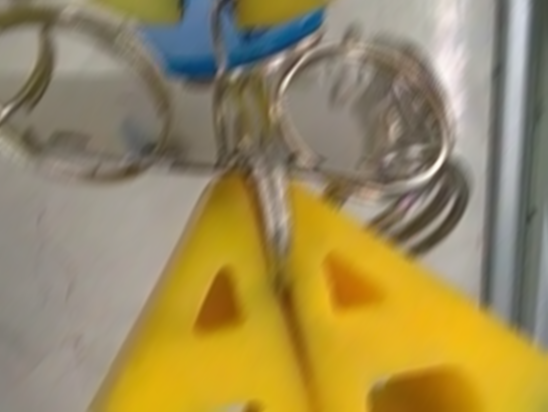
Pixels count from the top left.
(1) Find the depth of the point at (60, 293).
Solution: 0.281 metres.
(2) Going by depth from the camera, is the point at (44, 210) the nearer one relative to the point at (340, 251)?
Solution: Nope.
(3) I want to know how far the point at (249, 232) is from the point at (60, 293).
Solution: 0.217 metres.
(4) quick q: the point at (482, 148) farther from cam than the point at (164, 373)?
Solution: Yep.
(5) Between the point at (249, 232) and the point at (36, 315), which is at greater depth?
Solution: The point at (36, 315).
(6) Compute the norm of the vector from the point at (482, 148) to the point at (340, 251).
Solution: 0.214 metres.
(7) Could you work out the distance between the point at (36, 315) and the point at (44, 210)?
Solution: 0.041 metres.
